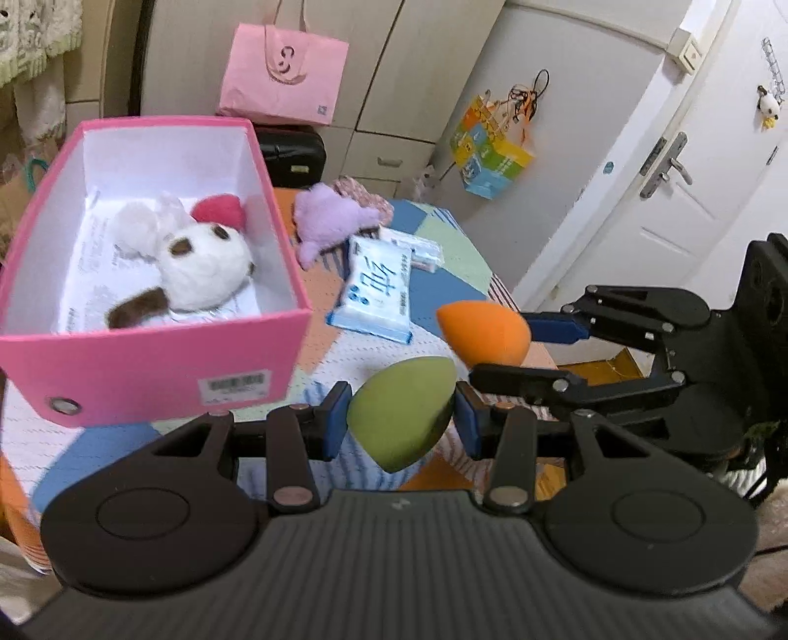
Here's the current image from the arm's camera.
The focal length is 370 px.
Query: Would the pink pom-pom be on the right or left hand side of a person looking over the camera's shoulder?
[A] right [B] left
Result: B
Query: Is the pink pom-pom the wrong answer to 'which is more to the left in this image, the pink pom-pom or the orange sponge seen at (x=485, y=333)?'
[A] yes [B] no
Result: B
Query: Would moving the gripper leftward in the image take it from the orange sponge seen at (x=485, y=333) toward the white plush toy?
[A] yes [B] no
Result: A
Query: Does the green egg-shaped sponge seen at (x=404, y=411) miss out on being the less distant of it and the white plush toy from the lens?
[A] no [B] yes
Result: A
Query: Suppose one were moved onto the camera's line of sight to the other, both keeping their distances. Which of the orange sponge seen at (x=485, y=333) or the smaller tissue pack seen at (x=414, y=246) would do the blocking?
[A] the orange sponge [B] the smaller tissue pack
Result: A
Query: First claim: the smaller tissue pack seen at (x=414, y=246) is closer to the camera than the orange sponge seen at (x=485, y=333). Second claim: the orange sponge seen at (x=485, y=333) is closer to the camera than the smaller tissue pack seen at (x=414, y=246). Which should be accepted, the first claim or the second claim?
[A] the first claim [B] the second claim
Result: B
